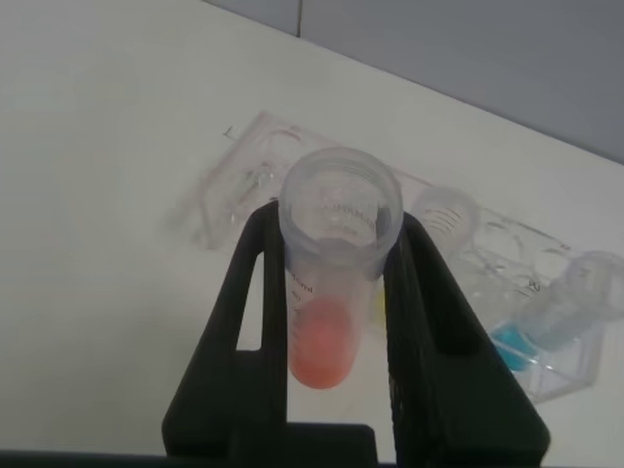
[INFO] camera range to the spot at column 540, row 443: 66 millimetres
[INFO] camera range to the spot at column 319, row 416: 261 millimetres
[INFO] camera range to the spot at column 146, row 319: 282 millimetres
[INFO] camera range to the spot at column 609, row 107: 365 millimetres
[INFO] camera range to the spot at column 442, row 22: 375 millimetres
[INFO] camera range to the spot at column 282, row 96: 405 millimetres
